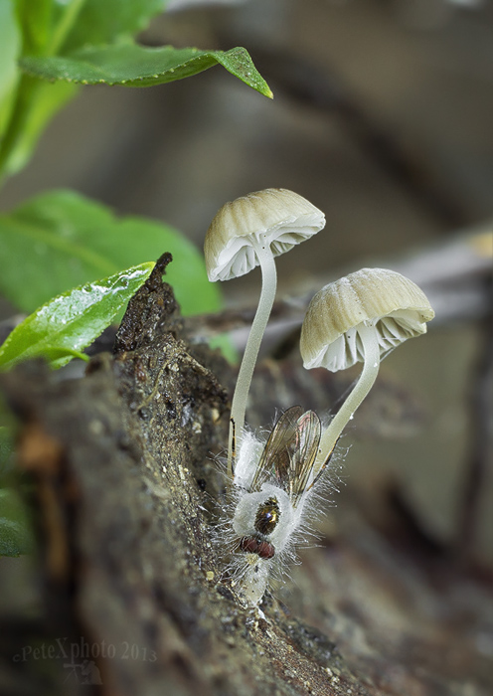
> What's the camera's distance to the dead fly?
(A) 4.1 centimeters
(B) 2.3 centimeters
A
> What distance separates the dead fly at <271, 499> from the mushroom cap at <358, 309> (cm)?
1.0 centimeters
